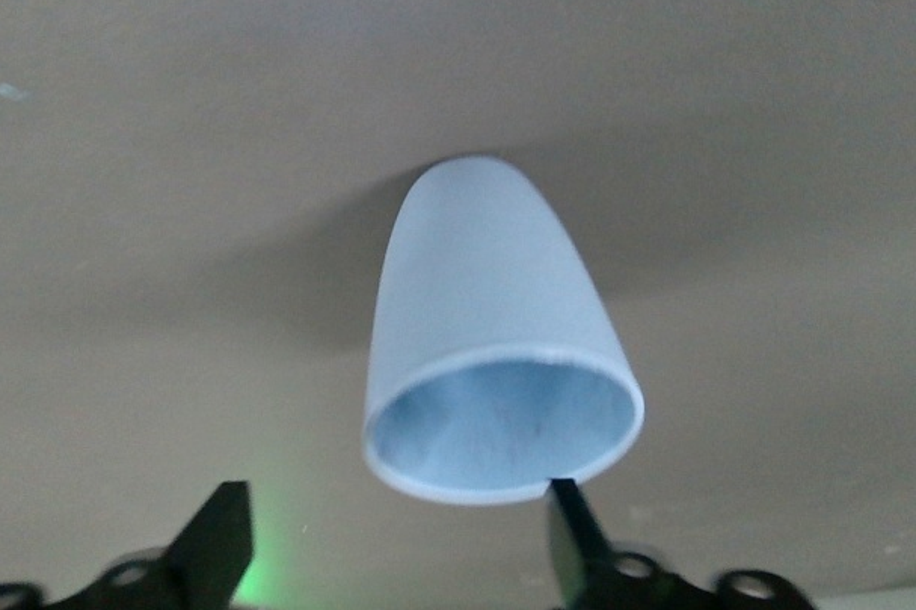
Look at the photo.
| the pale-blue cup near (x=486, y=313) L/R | Right |
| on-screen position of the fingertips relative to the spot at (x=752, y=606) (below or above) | Above |
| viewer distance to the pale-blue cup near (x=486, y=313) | 15.3 cm |
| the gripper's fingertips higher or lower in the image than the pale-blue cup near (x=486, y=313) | Lower |
